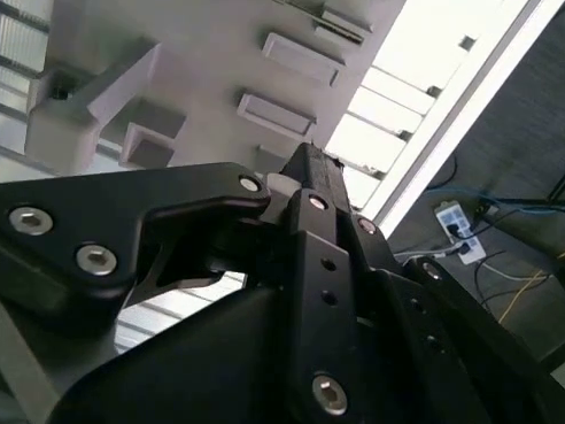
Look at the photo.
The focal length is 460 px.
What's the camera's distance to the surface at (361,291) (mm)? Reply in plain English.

The surface at (361,291) lies at roughly 108 millimetres from the camera.

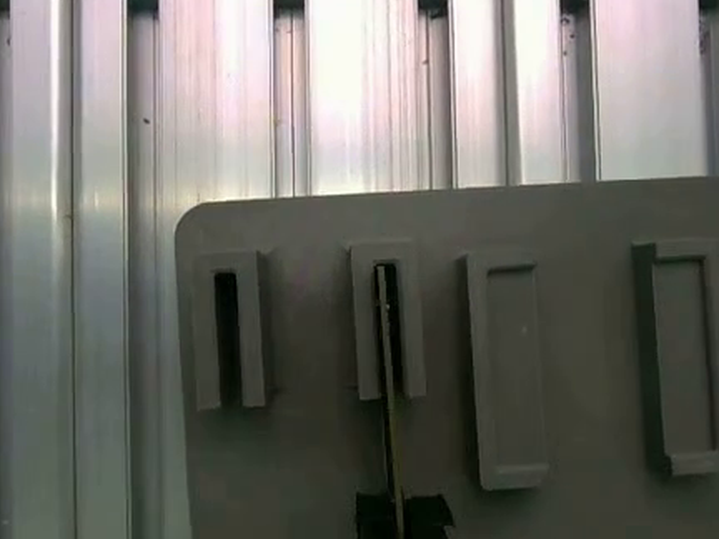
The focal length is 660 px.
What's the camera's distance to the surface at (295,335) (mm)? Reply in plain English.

The surface at (295,335) lies at roughly 170 millimetres from the camera.

